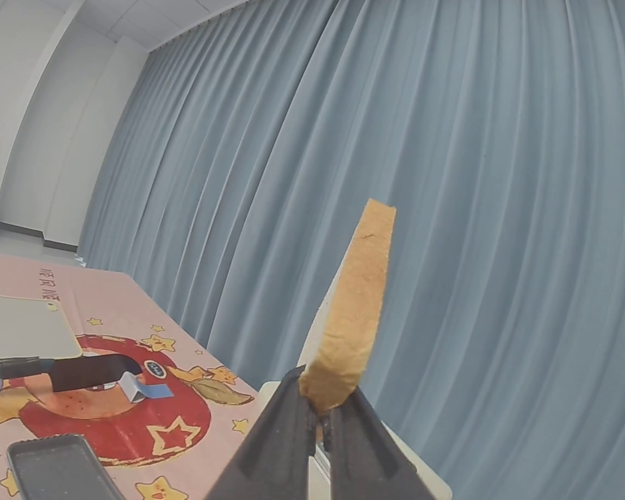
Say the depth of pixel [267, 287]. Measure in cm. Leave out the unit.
117.3
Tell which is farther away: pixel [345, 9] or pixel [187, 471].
pixel [345, 9]
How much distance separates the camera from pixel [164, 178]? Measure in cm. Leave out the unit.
187.9
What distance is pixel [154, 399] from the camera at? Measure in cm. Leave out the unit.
41.5
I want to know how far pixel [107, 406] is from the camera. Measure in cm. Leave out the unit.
34.9
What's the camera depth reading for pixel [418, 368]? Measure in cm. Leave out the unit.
82.2
